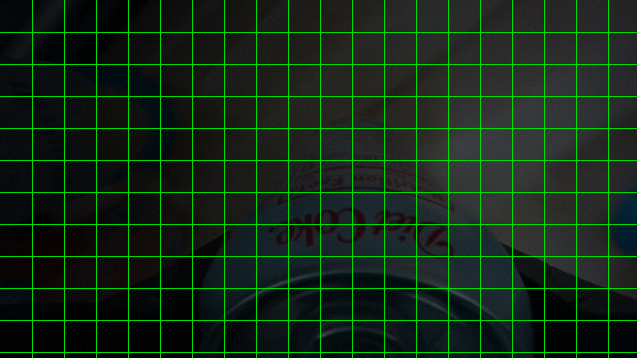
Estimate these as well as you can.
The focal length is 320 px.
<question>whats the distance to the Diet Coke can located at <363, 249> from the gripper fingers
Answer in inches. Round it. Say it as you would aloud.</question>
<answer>Two inches.</answer>
